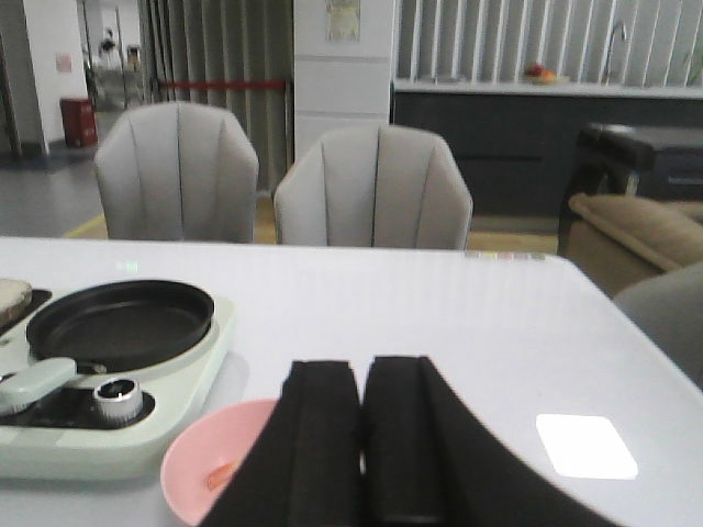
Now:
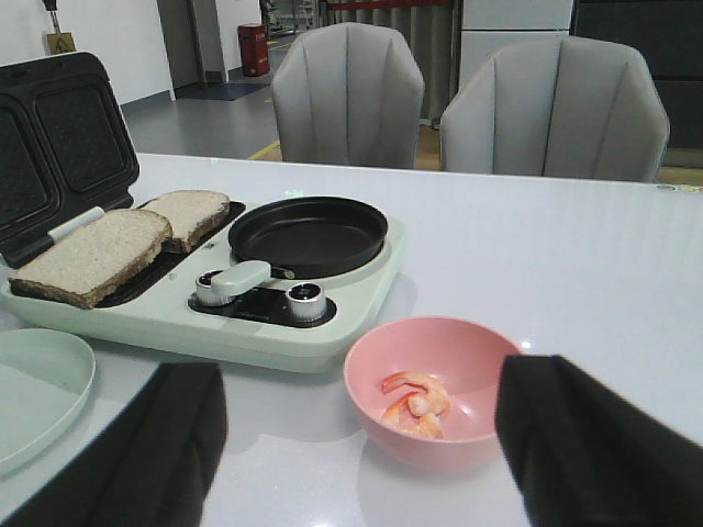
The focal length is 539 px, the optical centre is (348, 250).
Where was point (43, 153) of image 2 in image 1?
out of view
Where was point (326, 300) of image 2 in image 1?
[143, 395]
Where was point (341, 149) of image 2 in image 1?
[175, 224]
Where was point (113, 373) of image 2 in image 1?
out of view
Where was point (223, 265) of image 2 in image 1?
[20, 365]
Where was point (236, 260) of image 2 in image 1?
[36, 358]
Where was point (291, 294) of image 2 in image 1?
[100, 393]
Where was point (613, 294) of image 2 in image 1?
[432, 357]
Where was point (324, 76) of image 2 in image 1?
[154, 151]
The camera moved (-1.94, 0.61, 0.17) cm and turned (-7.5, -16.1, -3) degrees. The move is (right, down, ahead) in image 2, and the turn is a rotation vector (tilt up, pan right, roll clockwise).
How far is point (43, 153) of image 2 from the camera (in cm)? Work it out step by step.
Match in image 1: out of view, so can't triangulate
Depth ≈ 57.8 cm
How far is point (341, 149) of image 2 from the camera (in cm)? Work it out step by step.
Match in image 1: (175, 224)
Lens distortion: small
With the camera's turn undone = (175, 224) rotated by (7.5, 16.1, 3) degrees = (334, 150)
Shift in x = 334 - 341 = -7 px, too small to triangulate
Depth ≈ 189.2 cm
